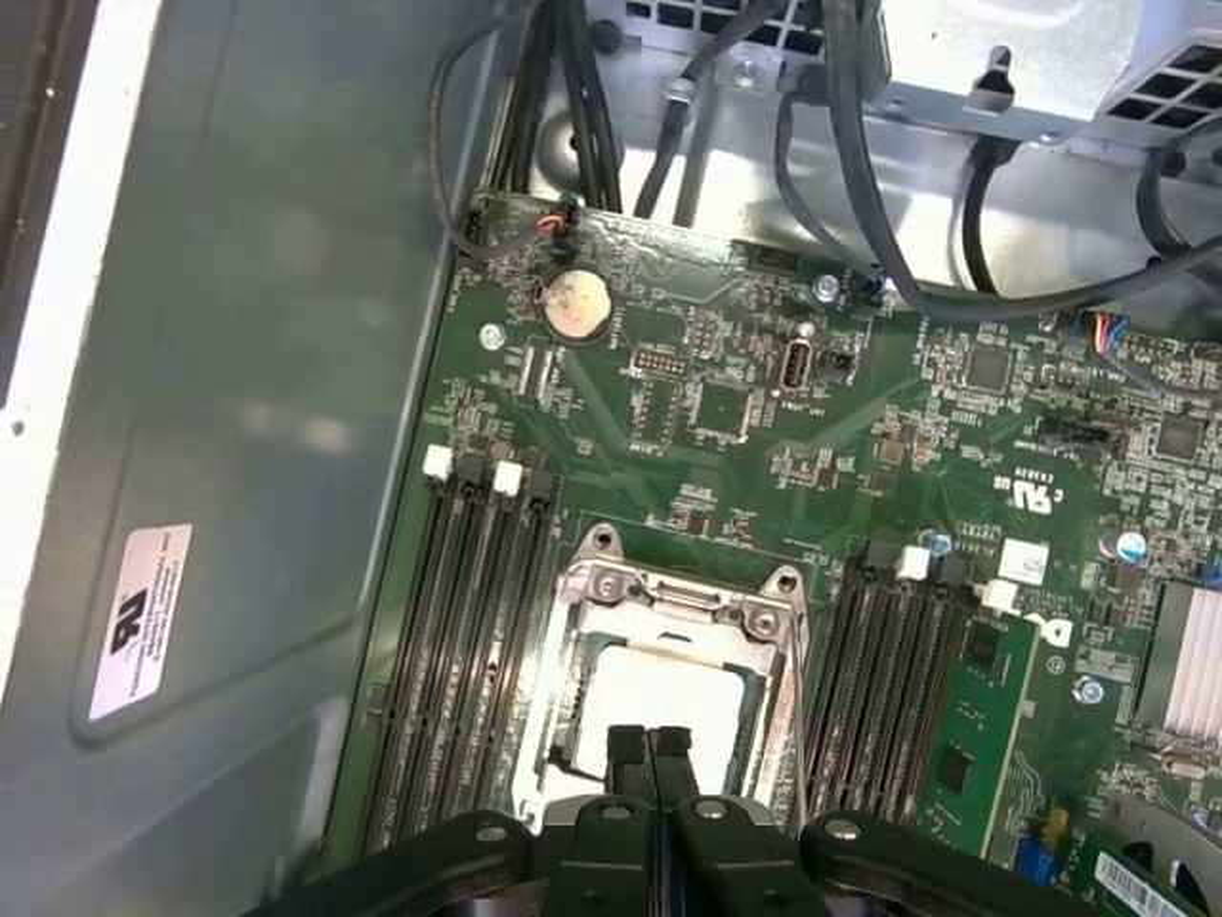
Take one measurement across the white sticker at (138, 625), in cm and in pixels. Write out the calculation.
True size: about 3.0 cm
Endpoints: (122, 708), (159, 528)
Size in pixels = sqrt((159 - 122)^2 + (708 - 528)^2) = 184 px
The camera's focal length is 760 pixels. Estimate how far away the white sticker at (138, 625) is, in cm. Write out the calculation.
Depth = focal length * true size / size in pixels = 760 * 3.0 / 184 = 12.4 cm
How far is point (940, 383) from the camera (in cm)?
22.3
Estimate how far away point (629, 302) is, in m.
0.228
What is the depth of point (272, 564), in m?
0.162
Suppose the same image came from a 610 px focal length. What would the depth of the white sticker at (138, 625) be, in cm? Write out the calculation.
Depth = focal length * true size / size in pixels = 610 * 3.0 / 184 = 9.9 cm
